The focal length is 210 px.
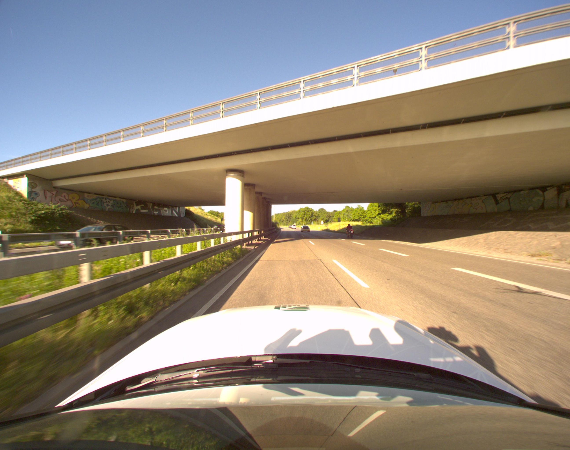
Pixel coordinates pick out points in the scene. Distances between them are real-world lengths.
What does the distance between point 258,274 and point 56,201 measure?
3234 centimetres

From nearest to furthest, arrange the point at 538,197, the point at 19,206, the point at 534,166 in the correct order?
the point at 534,166 → the point at 538,197 → the point at 19,206

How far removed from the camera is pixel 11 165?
913 inches

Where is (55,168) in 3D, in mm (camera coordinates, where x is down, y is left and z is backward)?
(-4941, 21057, -19216)

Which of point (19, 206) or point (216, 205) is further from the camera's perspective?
point (216, 205)

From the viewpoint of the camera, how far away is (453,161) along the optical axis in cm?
1198

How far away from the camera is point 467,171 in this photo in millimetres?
13864

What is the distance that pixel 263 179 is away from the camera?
17993 millimetres

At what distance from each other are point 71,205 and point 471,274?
38859 mm

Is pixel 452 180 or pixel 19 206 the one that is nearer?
pixel 452 180

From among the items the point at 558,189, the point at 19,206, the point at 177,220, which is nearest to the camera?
the point at 558,189

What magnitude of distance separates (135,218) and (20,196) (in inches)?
526

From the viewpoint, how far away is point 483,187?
63.6 feet

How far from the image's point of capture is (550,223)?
15.2 meters

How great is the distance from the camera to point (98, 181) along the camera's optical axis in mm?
20698

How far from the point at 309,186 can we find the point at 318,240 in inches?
211

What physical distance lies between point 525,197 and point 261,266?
82.9 ft

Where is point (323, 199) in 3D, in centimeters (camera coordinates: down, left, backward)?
(-349, -505, -3094)

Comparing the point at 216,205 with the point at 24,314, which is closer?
the point at 24,314

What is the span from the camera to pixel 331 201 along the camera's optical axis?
3370 cm

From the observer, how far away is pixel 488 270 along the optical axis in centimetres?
663

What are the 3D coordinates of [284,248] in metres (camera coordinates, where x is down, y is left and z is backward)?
(1.69, 0.29, -14.62)

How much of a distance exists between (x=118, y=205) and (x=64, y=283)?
38842 millimetres
